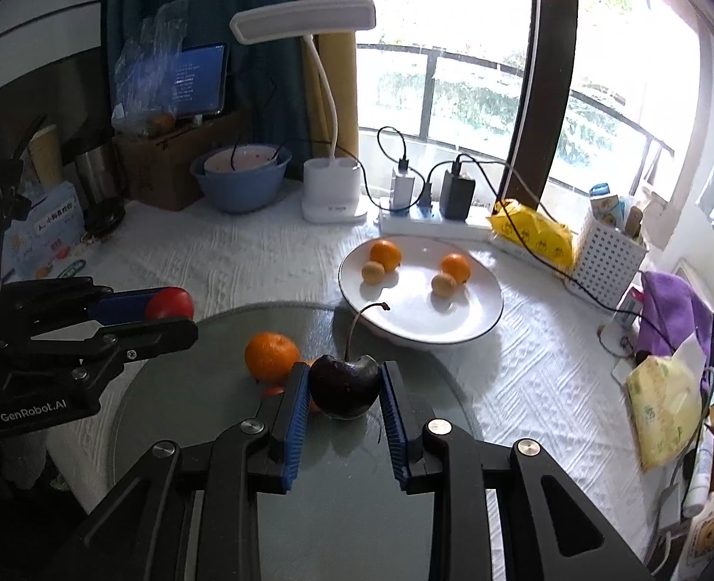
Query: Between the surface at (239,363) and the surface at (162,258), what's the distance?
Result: 8.7 in or so.
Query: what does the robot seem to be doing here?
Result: picking up and sorting fruit
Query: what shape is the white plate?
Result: the white plate is round.
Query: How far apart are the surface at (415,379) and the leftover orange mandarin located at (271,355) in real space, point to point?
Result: Best guess: 4.9 in.
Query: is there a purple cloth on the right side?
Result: yes, there's a purple cloth over on the right.
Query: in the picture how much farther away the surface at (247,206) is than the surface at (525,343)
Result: by 5.6 in
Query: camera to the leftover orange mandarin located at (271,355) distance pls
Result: Depth: 8.6 in.
